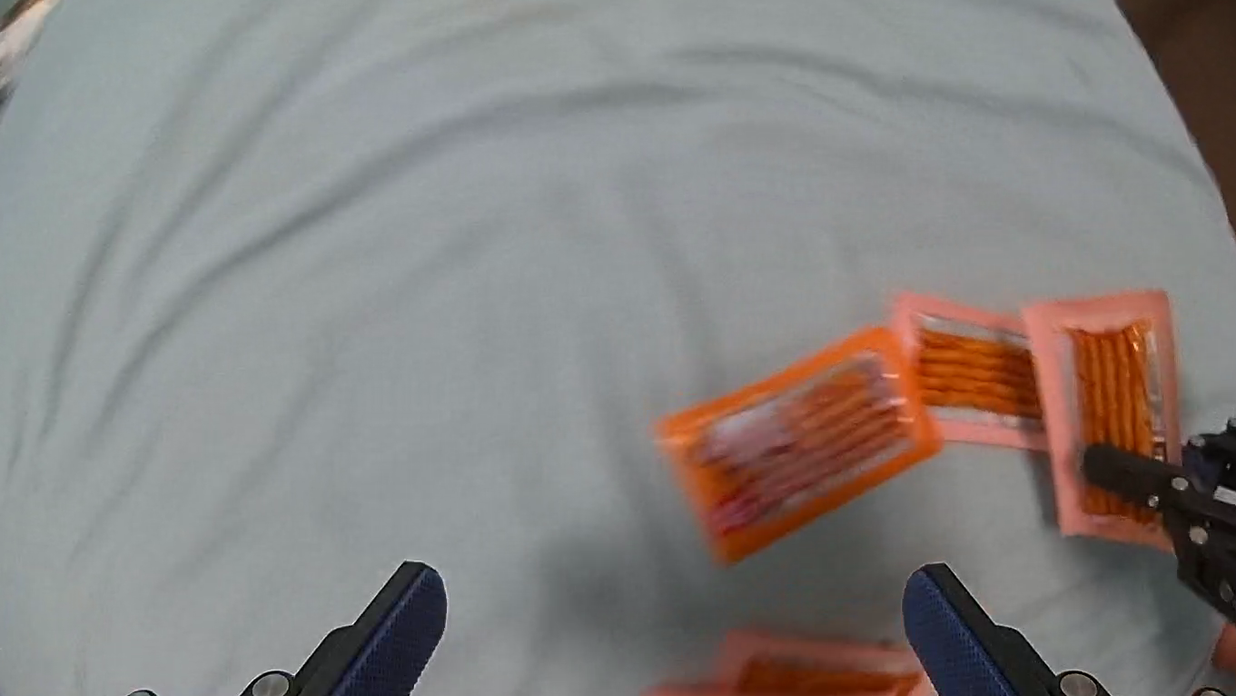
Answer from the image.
With the gripper opened to 2.7 centimetres, will the orange snack packet located at <781, 451> fit between the fingers?
=> no
what depth is the orange snack packet located at <781, 451> at
=> ~21 centimetres
